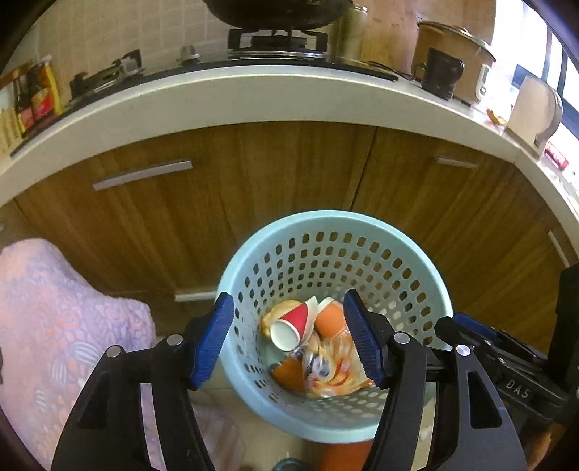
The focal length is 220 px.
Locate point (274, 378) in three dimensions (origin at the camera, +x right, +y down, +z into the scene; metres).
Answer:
(-0.024, 0.221, 0.305)

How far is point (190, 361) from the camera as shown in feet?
0.21

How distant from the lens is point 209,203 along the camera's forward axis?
0.28 m

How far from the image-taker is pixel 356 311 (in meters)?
0.10

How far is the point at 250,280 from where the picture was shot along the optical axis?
258mm

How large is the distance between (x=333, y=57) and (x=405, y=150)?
0.27m

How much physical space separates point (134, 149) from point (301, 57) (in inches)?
12.46

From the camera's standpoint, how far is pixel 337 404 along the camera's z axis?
0.23 m

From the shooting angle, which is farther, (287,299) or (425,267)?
(287,299)

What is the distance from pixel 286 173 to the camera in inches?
10.80

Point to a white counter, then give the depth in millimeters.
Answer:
(253, 101), 177 millimeters

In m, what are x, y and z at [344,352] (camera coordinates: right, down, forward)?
(0.082, 0.170, 0.299)

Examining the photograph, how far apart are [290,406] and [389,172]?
338 mm

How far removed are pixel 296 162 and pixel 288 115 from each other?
7.4cm

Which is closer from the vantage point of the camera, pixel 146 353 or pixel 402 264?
pixel 146 353

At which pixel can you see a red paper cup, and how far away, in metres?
[291, 324], 0.295 metres

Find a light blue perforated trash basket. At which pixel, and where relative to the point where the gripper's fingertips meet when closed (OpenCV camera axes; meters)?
(362, 232), offset (0.099, -0.045, 0.162)

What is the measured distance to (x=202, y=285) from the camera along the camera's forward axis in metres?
0.44

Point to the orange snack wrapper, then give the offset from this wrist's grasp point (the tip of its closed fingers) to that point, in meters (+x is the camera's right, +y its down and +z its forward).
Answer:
(333, 370), offset (0.066, 0.162, 0.160)

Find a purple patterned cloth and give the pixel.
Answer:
[54, 326]

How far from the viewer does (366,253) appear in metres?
0.31

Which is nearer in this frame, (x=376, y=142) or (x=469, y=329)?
(x=469, y=329)
